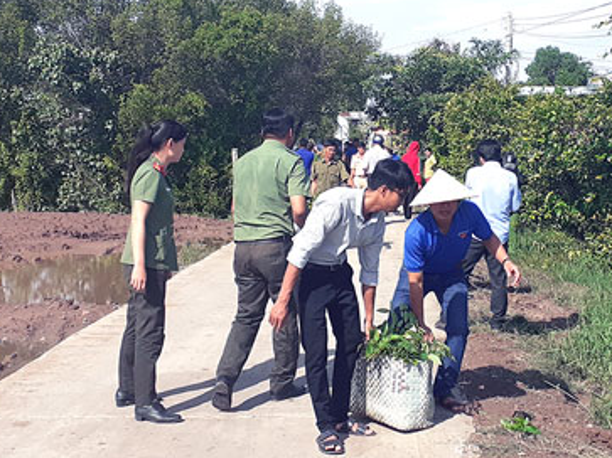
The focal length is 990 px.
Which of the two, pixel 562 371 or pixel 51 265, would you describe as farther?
pixel 51 265

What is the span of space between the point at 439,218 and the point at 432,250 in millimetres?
263

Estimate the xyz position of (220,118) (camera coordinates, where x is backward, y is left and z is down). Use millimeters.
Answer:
(-27680, 2345, -3054)

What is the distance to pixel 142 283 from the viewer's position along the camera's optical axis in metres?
6.14

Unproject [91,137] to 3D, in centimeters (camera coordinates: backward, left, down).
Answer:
(-2575, 539, -234)

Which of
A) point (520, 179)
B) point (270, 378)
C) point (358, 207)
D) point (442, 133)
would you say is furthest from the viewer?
point (442, 133)

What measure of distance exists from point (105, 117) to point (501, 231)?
1812 centimetres

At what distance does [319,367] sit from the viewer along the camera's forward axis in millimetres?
5725

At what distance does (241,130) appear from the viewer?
2857 cm

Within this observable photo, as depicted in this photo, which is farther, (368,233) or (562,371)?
(562,371)

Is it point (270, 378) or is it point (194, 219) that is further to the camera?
point (194, 219)

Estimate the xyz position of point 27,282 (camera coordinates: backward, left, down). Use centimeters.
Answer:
(-1341, 362, 69)

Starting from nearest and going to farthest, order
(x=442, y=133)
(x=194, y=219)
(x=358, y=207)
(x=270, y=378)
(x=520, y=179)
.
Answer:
(x=358, y=207)
(x=270, y=378)
(x=520, y=179)
(x=194, y=219)
(x=442, y=133)

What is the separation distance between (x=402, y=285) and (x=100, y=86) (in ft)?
66.9

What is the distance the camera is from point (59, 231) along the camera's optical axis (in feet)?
61.9

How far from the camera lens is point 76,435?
6.15 m

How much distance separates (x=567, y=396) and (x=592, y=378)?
1.53ft

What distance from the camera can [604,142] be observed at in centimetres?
1229

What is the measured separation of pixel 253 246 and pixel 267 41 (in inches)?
872

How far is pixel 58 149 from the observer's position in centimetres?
2546

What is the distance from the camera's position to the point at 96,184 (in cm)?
2537

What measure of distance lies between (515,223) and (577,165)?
14.6 feet

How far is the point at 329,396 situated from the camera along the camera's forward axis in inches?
231
